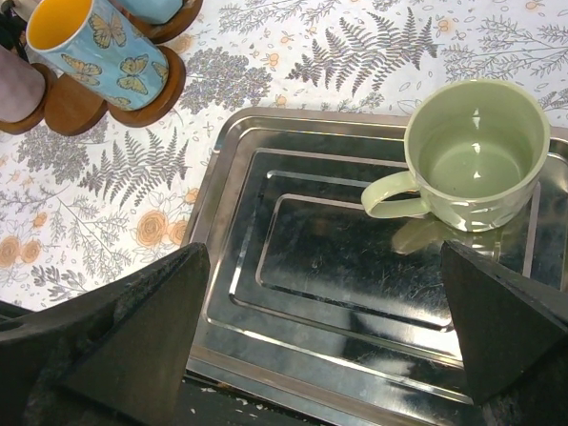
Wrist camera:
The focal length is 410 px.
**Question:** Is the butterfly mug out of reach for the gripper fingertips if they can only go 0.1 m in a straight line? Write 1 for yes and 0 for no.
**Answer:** 1

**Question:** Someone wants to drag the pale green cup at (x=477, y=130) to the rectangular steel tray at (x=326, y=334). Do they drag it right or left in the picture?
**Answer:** Left.

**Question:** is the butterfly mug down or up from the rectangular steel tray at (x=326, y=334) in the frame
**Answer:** Up.

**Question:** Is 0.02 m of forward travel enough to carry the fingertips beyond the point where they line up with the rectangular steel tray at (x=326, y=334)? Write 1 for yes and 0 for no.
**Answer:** 0

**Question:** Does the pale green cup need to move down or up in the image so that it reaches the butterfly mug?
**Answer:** Up.

